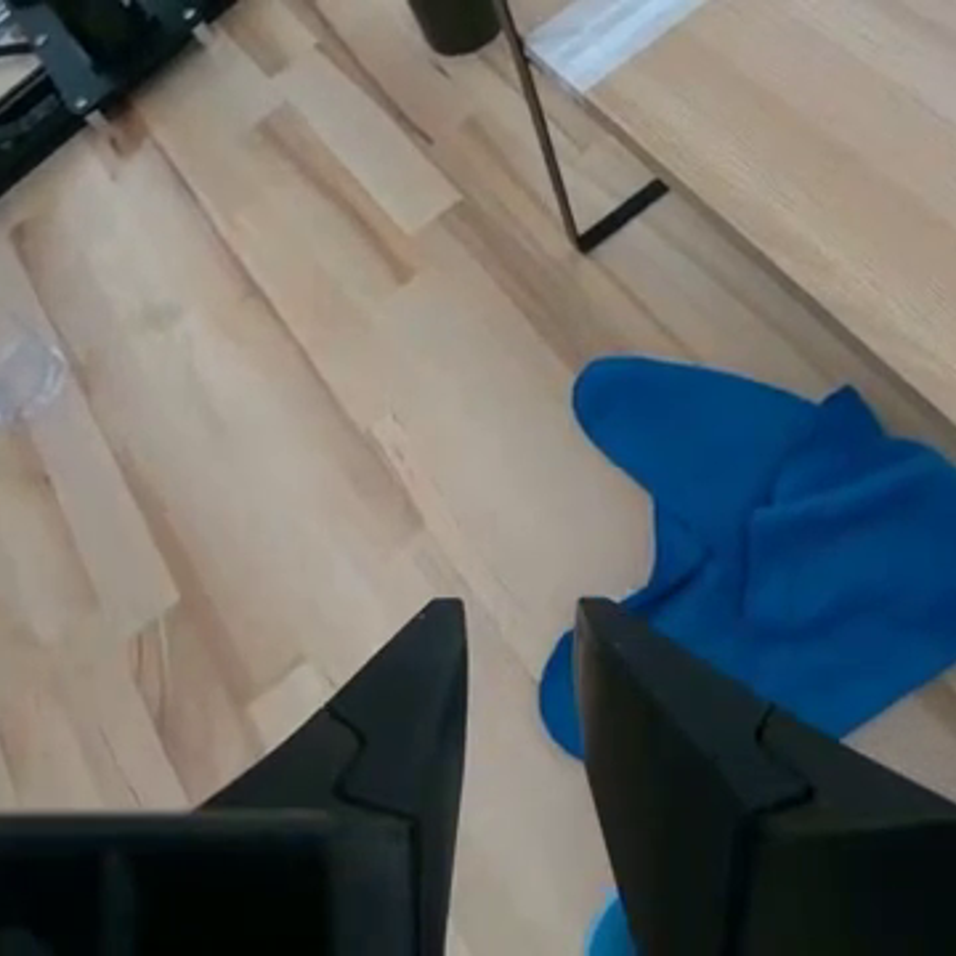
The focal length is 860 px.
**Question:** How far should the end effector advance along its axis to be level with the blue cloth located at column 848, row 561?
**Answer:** Roughly 0.232 meters

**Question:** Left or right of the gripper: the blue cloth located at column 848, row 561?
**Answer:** Right

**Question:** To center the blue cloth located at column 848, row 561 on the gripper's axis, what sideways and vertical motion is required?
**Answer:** 0.156 meters to the right, 0.102 meters down

